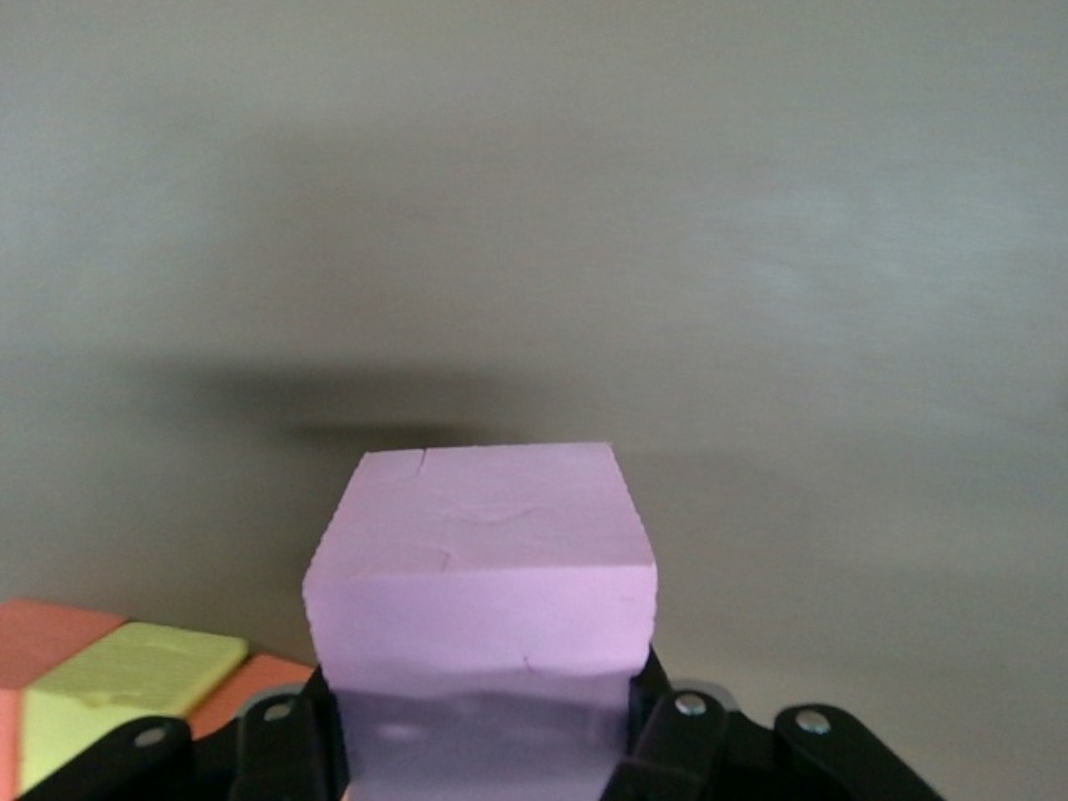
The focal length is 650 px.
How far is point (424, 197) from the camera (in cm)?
26.6
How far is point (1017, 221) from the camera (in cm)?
24.6
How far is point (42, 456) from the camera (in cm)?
30.0
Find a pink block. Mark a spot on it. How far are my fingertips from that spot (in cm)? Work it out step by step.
Where the fingertips would meet: at (495, 638), depth ~ 16.4 cm
Pink block: at (479, 583), depth ~ 11.4 cm
Forward = object depth - fingertip depth = 11.4 - 16.4 = -5.0 cm
Right of the fingertips ~ 0.1 cm
Down from the fingertips ~ -2.8 cm
Total distance = sqrt(forward**2 + right**2 + down**2) = sqrt((-5.0)**2 + 0.1**2 + (-2.8)**2) = 5.7 cm
